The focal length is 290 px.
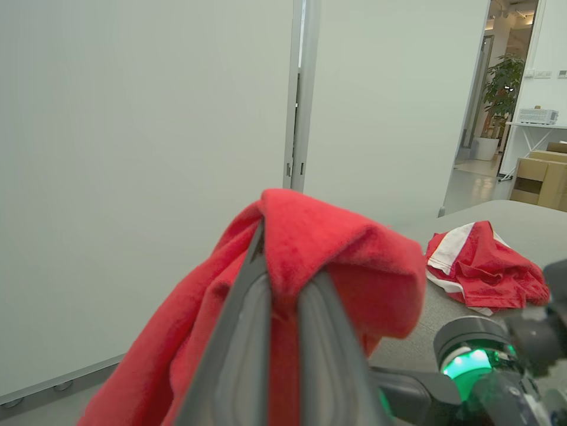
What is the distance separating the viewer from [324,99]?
2.636ft

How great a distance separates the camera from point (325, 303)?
0.229ft

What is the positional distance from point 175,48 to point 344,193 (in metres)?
0.655

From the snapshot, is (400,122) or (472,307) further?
(400,122)

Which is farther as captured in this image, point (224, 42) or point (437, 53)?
point (437, 53)

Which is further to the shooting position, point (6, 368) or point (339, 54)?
point (339, 54)

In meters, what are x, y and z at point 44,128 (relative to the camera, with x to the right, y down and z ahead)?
(-0.396, -0.141, 0.449)

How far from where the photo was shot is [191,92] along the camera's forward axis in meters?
0.578

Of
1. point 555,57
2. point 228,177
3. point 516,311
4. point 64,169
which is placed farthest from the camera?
point 555,57

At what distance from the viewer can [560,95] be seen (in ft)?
10.000

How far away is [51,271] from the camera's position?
519 millimetres

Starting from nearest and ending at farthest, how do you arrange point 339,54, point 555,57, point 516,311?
point 516,311 < point 339,54 < point 555,57

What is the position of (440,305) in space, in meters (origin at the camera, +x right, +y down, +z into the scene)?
(0.259, 0.152, 0.481)

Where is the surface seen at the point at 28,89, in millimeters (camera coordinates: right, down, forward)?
(-403, -195, 419)

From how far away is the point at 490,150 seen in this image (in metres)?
4.543

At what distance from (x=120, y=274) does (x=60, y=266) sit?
0.111 metres

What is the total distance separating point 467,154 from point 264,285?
572.4 centimetres

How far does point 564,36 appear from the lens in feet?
9.645

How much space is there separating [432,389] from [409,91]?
1104 millimetres

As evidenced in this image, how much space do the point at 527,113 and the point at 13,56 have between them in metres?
4.375

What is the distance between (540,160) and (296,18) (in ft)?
8.300

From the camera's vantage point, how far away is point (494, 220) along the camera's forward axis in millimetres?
887

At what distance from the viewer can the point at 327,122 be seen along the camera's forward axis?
83.5 cm
